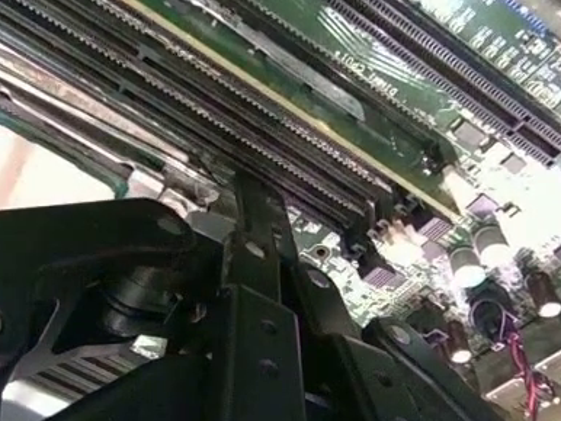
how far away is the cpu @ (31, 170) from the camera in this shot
15.2 centimetres

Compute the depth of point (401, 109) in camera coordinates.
14.8 centimetres

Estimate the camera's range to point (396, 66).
14.2 centimetres

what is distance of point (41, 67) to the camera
14.1 centimetres

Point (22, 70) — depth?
14.1 centimetres

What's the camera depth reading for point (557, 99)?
14.6 centimetres

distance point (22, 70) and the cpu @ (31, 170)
2.7 centimetres

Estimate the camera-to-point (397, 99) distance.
14.7 centimetres

